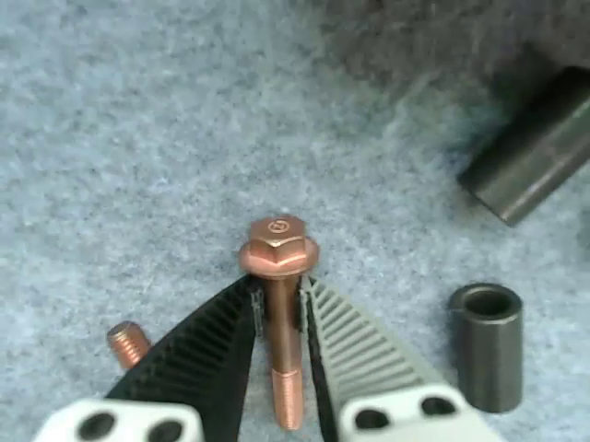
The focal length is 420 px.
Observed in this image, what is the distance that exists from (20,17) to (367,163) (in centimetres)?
8.8

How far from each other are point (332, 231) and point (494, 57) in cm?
5.7

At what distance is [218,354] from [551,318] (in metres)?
0.097

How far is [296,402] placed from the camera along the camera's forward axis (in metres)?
0.132

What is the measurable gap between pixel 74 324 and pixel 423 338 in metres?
0.106

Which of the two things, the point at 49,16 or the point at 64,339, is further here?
the point at 64,339

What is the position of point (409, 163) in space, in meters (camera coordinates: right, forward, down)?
(0.029, 0.106, -0.015)

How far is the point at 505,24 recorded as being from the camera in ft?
0.305

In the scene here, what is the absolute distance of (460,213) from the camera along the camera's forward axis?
0.111 m

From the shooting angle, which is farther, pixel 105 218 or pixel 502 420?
pixel 502 420

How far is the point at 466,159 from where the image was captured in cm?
10.5

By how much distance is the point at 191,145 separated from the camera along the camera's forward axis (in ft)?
0.345

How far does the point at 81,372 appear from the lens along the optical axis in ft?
0.440

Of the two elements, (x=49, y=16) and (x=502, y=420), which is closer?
(x=49, y=16)

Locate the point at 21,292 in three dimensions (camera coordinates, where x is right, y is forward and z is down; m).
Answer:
(-0.081, 0.123, 0.021)

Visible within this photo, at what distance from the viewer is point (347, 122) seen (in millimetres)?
102

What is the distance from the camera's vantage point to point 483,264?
116 mm

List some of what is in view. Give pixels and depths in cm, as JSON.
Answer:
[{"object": "copper bolt", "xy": [279, 258], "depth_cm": 10.5}]
